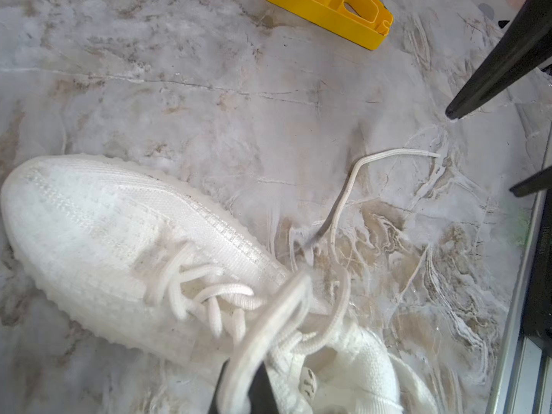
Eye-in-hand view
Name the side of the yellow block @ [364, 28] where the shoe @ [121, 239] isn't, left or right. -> Right.
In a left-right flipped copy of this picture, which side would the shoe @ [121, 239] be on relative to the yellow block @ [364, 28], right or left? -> Right.
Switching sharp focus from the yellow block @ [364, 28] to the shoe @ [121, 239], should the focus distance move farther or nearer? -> Nearer.
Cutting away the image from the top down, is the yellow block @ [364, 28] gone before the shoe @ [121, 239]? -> Yes.
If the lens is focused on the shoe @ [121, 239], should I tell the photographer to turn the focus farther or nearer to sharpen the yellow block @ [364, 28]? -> Farther.
